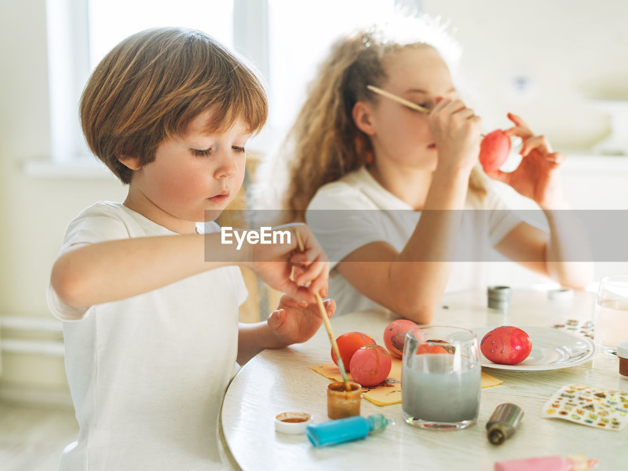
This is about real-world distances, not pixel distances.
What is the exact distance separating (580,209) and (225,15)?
4.55ft

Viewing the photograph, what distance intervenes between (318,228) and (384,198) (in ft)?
0.52

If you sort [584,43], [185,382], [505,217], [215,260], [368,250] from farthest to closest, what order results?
[584,43] → [505,217] → [368,250] → [185,382] → [215,260]

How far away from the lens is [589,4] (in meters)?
2.05

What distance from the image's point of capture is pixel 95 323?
851mm

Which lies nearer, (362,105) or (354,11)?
(362,105)

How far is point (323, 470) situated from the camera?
0.61 m

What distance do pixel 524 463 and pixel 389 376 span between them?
273 millimetres

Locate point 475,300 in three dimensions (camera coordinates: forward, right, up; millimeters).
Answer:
(1294, 315, -126)

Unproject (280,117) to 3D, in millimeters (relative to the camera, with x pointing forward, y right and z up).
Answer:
(2439, -124, 436)

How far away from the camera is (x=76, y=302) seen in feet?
2.31

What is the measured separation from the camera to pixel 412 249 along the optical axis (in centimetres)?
121

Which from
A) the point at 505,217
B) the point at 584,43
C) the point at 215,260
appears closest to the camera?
the point at 215,260

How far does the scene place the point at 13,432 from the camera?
7.15 ft

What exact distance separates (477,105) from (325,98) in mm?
450

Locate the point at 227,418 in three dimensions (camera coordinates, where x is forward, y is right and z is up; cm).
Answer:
(72, -9, -20)

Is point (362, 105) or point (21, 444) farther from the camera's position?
point (21, 444)

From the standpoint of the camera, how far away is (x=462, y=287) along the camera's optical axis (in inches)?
65.8

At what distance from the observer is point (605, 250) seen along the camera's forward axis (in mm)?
2079

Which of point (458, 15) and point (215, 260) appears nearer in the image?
point (215, 260)

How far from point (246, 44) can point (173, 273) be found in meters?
1.80

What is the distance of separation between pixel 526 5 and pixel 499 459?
5.92 ft

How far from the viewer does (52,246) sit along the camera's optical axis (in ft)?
7.86
